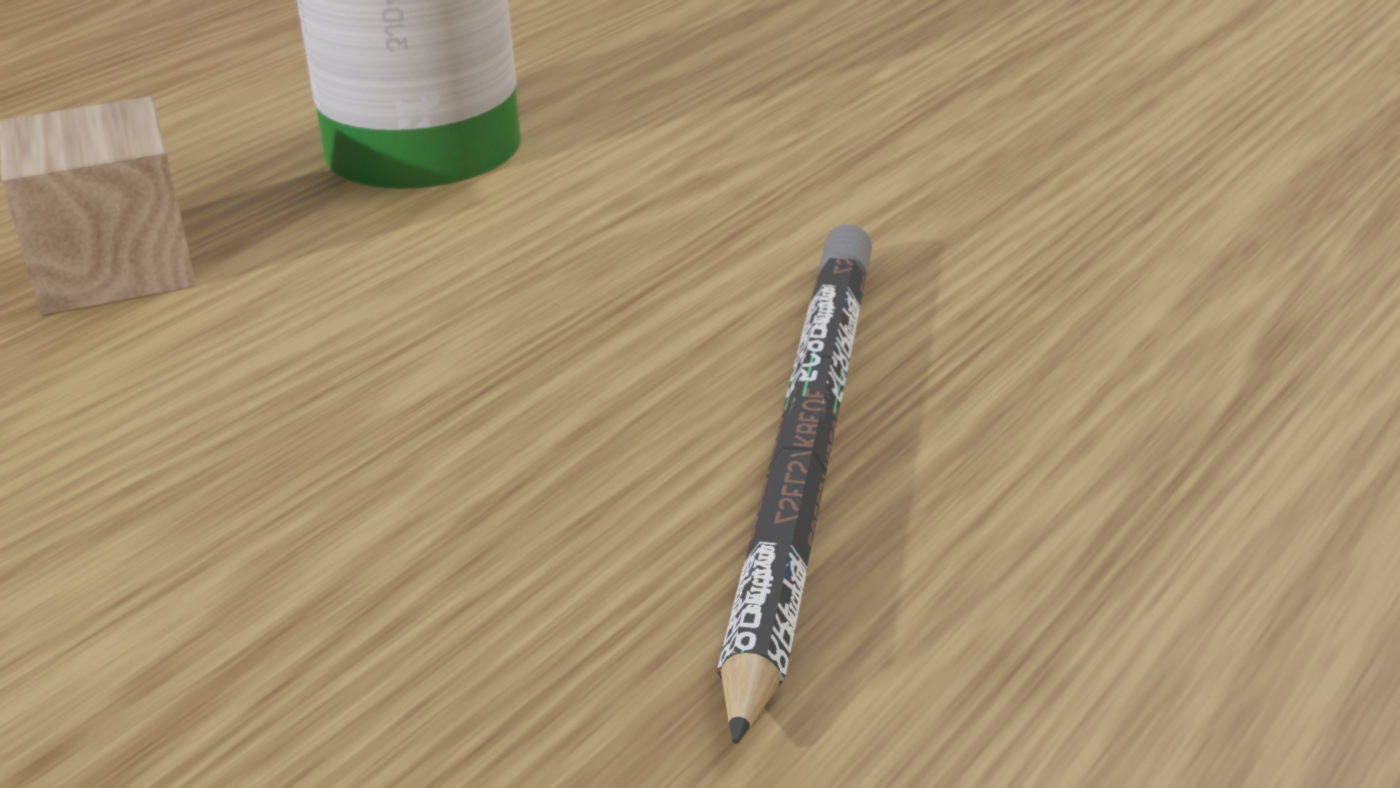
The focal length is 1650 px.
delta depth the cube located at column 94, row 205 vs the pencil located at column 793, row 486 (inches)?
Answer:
around 2.6 in
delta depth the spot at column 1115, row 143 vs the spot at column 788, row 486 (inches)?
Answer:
around 5.0 in
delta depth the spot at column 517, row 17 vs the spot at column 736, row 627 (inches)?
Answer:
around 9.5 in
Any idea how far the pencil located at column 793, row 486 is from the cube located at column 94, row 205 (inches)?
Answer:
around 6.3 in
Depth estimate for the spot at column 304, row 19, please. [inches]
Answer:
around 14.8 in
